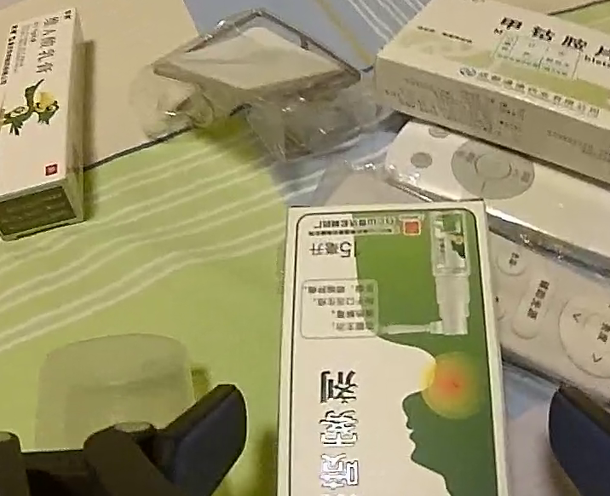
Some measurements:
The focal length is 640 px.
Looking through the camera, point [41, 32] is about 0.274 m away.
Looking through the camera, point [206, 256] is about 0.222 m away.
Looking through the camera, point [411, 396] is about 0.143 m away.
Looking through the camera, point [355, 220] is about 0.166 m away.
Looking through the camera, point [382, 16] is about 0.305 m away.
Looking through the camera, point [325, 451] is about 0.140 m away.
